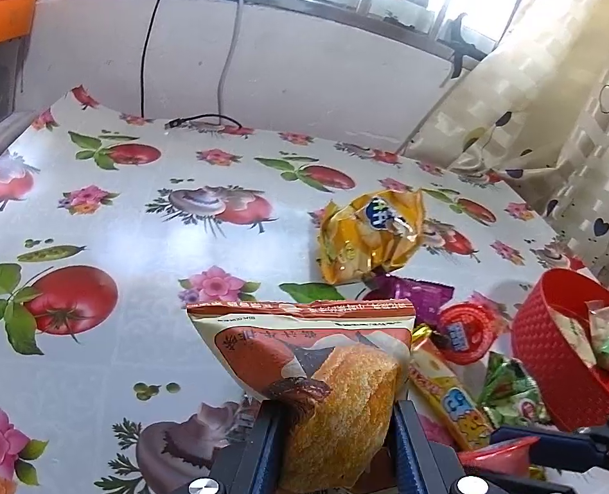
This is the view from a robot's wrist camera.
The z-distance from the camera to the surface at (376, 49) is 61.2 centimetres.
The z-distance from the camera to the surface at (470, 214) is 54.3 centimetres.
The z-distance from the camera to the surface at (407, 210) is 32.9 centimetres.
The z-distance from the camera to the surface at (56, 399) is 16.8 centimetres.
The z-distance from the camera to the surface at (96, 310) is 22.6 centimetres.
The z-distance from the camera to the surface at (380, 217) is 31.6 centimetres.
